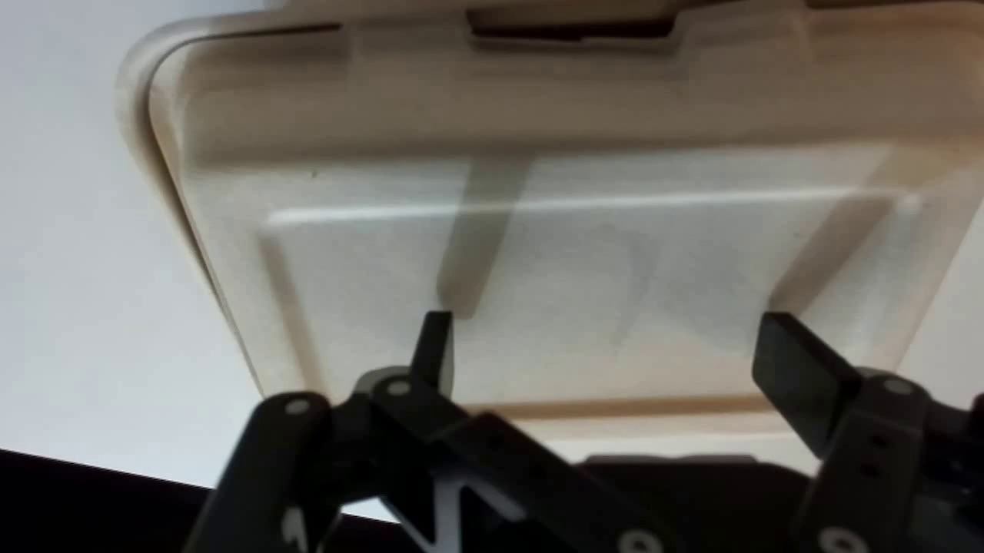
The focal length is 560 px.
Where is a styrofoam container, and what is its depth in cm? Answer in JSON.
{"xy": [600, 193], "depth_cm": 13.5}
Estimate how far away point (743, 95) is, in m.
0.13
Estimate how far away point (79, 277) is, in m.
0.24
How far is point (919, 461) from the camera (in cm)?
8.9
